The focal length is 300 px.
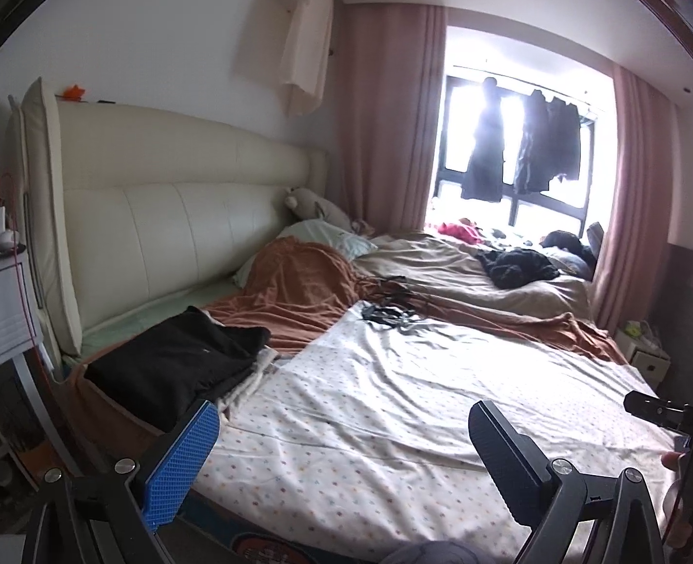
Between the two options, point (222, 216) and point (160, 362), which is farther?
point (222, 216)

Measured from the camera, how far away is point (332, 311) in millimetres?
995

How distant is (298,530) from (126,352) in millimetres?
418

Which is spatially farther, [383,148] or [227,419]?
[383,148]

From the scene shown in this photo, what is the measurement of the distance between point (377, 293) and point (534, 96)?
211.7 centimetres

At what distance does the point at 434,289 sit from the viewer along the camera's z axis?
1195 mm

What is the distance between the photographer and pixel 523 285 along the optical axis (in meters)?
1.304

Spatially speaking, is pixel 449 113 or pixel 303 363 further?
pixel 449 113

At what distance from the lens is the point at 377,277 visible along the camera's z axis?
1.284m

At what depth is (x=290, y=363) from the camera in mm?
649

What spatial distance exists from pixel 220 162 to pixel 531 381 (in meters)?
1.305

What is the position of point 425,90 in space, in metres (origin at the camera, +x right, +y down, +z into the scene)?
(0.482, -1.195, 1.537)

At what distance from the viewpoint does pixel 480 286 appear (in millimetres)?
1332

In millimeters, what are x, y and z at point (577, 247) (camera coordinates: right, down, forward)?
(1710, -305, 1737)

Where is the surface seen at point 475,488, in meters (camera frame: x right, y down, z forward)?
(0.206, 0.314, 0.354)

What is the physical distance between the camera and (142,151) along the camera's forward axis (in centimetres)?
68.2

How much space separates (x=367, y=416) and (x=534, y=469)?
1.575 feet

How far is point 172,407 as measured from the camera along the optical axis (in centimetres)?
33.2

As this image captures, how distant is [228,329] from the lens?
0.620 meters

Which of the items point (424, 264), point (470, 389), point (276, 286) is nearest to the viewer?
point (470, 389)

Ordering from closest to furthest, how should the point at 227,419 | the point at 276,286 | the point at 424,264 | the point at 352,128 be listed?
the point at 227,419 → the point at 276,286 → the point at 424,264 → the point at 352,128

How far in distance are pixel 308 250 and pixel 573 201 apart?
8.497 ft

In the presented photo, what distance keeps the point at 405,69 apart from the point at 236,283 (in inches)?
64.52
